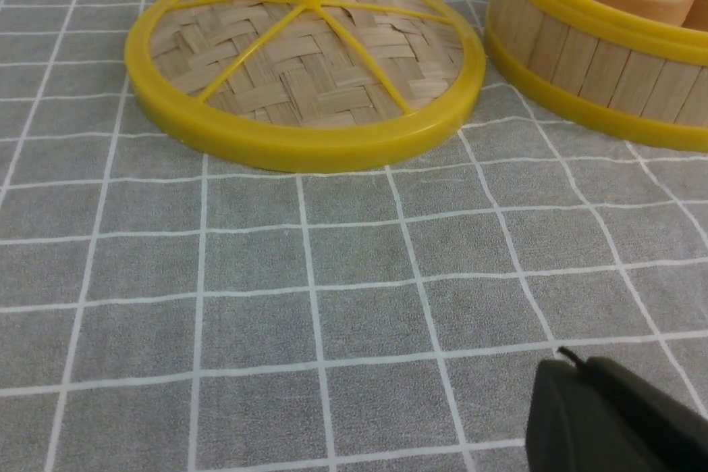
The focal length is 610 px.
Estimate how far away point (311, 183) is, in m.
0.294
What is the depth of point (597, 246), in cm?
27.9
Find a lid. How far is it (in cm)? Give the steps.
Location: (307, 73)
Edges: (133, 86), (480, 86)
Apparent size = 480 - 133 = 347 px
Actual size ≈ 18.6 cm
Depth = focal length * actual size / apparent size = 610 * 18.6 / 347 = 32.7 cm
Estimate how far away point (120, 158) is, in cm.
29.5
